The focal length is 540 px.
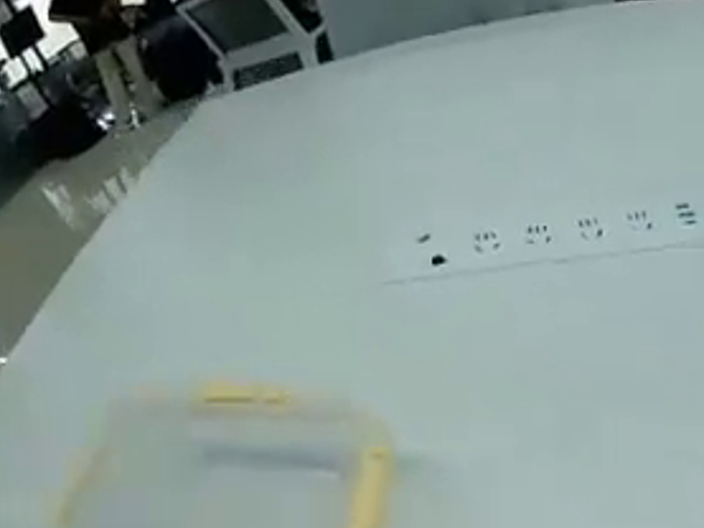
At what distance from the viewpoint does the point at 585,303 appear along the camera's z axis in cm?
33.9

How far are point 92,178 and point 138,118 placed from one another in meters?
0.723

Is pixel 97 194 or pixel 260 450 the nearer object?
pixel 260 450

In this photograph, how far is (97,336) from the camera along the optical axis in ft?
1.669

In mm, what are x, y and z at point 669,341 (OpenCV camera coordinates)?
(201, 45, 292)

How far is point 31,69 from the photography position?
3.872 meters

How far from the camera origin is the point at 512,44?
0.735 metres

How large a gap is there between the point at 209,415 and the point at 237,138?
52.7 centimetres

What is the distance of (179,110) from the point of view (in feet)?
11.927

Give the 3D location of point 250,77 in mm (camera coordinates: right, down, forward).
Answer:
(-406, -784, 2112)

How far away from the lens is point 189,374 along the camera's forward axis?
1.364 ft

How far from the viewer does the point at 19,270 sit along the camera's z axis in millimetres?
2551

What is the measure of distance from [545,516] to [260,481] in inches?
6.91

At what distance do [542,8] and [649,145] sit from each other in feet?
1.643

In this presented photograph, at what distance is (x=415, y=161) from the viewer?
55.4 centimetres

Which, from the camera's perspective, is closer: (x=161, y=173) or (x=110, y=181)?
(x=161, y=173)

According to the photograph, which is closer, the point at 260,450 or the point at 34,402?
the point at 260,450
